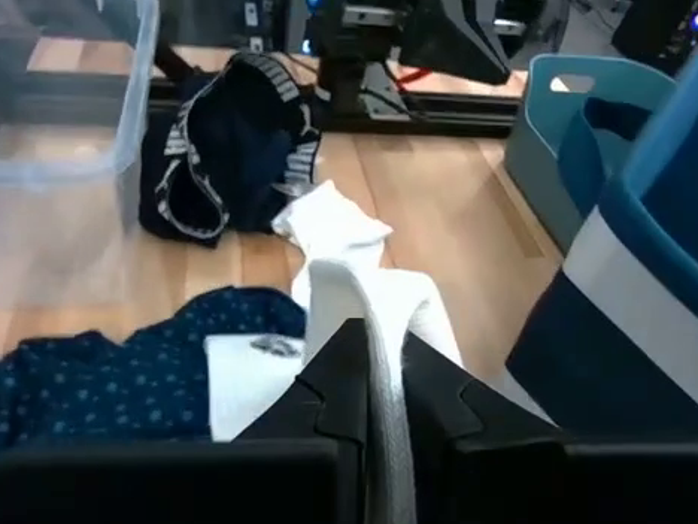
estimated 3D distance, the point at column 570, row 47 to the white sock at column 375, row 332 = 342 cm.
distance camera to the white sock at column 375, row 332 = 9 cm.
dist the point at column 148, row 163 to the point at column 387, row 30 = 25 cm.
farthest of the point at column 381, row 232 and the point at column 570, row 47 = The point at column 570, row 47.
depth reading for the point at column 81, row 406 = 25 cm.
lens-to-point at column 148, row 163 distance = 42 cm.
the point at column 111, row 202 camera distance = 29 cm.
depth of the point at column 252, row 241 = 44 cm.
